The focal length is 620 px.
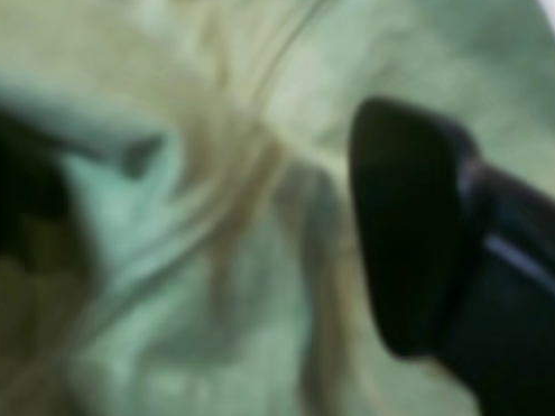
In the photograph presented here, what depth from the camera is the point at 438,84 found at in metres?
0.126

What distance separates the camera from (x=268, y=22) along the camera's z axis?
121mm

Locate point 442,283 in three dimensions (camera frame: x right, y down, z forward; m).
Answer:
(0.020, 0.009, 0.081)

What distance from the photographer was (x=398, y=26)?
125 millimetres

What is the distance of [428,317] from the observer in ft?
0.275

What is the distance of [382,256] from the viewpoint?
0.093m

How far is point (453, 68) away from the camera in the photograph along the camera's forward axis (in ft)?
0.416

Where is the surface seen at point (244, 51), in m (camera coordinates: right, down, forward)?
(-0.007, -0.030, 0.118)

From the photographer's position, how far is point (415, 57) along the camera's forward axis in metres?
0.126

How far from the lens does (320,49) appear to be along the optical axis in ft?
0.401

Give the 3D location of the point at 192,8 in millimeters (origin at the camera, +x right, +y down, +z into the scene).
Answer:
(-17, -39, 116)

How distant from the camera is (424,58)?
126 millimetres
